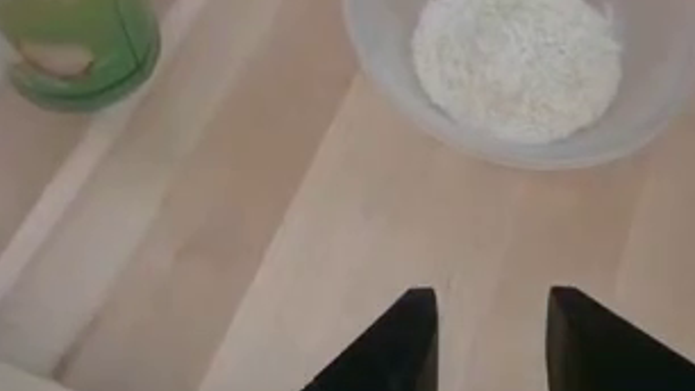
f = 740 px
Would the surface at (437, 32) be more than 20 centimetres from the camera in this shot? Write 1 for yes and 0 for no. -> 1
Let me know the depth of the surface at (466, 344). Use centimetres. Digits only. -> 29.3
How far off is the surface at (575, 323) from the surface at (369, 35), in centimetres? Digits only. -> 23.2
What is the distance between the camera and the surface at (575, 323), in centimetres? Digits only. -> 8.9
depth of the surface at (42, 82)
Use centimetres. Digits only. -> 31.6
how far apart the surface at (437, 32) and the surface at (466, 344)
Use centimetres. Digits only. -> 14.6
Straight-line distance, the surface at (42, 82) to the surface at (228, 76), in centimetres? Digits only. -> 7.7
